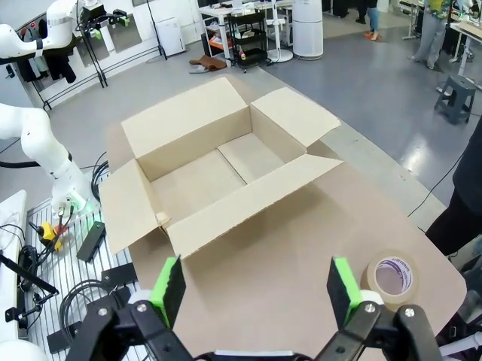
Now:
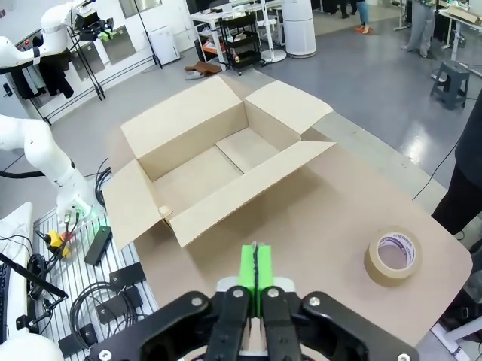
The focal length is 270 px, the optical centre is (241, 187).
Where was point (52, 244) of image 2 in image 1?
[45, 236]
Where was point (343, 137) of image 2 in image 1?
[344, 144]
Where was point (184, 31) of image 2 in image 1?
[192, 24]
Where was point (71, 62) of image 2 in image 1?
[75, 47]
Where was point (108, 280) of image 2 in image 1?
[99, 279]
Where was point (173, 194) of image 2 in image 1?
[171, 197]
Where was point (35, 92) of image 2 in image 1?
[38, 76]
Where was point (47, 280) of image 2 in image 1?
[38, 273]
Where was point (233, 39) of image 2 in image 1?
[241, 36]
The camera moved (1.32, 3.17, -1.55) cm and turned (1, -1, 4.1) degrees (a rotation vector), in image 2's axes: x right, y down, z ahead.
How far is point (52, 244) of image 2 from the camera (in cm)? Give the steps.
Match in image 1: (45, 236)
Lens distortion: too large to triangulate
Depth by eye ≈ 76.9 cm
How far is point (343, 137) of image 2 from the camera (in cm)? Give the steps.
Match in image 1: (344, 144)
Lens distortion: too large to triangulate
Depth by eye ≈ 200.4 cm
